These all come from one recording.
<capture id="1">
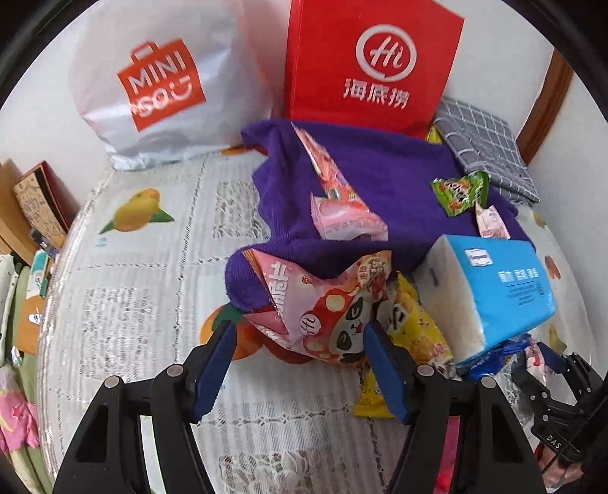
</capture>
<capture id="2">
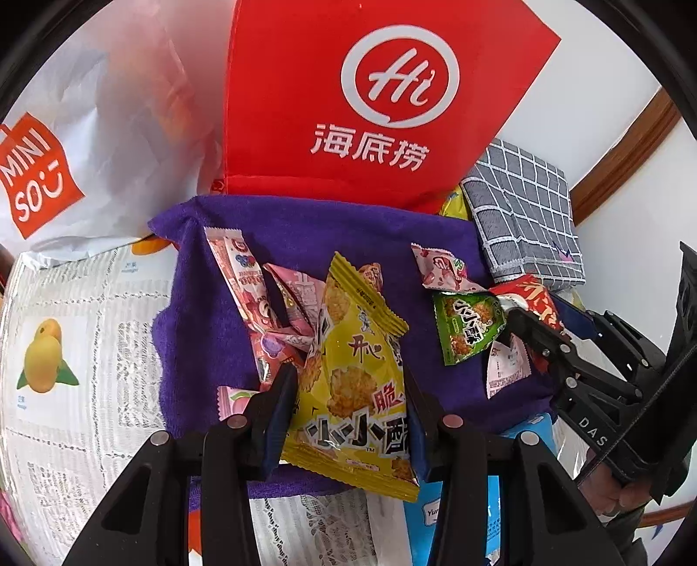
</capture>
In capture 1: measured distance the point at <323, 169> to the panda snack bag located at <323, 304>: 15 centimetres.
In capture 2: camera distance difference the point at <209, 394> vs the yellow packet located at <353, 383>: 5 centimetres.
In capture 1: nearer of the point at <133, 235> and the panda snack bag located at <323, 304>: The panda snack bag located at <323, 304>.
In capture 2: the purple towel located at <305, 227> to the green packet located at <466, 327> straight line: 16 centimetres.
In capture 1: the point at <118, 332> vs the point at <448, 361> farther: The point at <118, 332>.
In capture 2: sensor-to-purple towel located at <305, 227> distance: 22 centimetres.
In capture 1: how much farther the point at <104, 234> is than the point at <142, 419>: 7 centimetres.
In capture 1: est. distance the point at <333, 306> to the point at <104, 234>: 23 centimetres.
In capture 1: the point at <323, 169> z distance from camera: 22 centimetres.
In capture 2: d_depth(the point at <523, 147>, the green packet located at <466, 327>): 10 centimetres.
